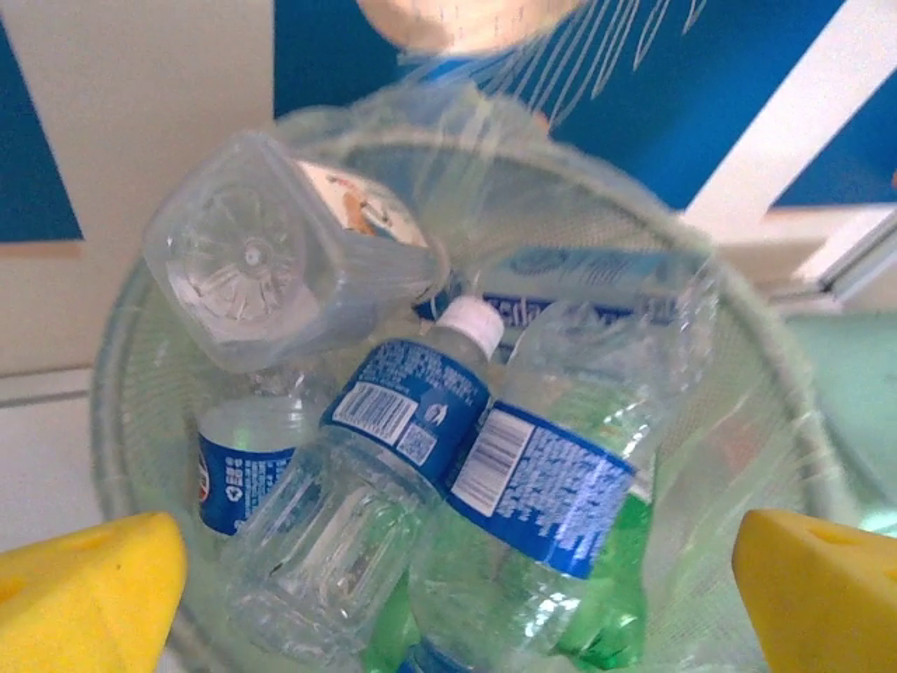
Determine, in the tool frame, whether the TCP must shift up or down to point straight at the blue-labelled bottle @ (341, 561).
down

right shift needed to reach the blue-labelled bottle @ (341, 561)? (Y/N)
N

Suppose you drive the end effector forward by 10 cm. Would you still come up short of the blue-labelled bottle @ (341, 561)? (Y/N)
N

